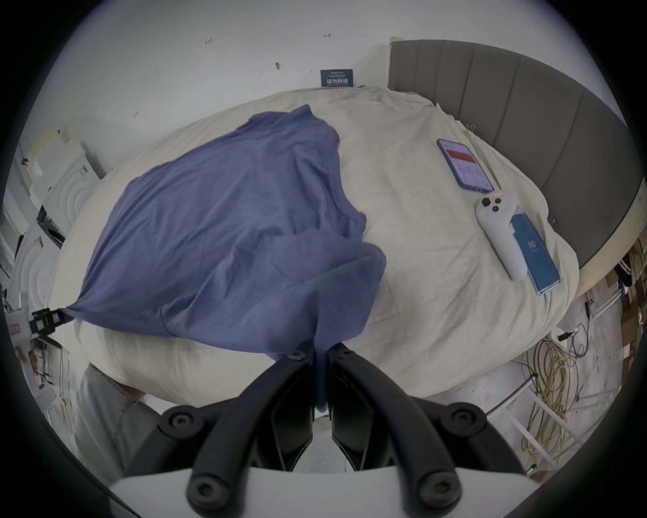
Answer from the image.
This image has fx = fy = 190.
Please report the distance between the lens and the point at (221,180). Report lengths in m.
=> It's roughly 0.301 metres from the lens.
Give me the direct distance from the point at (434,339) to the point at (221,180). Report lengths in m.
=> Around 0.395 metres, point to point.
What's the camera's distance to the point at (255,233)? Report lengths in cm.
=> I'd estimate 21.5 centimetres.
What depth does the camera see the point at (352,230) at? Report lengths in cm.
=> Its depth is about 21.5 centimetres.
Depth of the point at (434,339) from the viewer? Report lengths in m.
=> It's about 0.152 metres away.
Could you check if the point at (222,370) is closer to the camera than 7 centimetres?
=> no
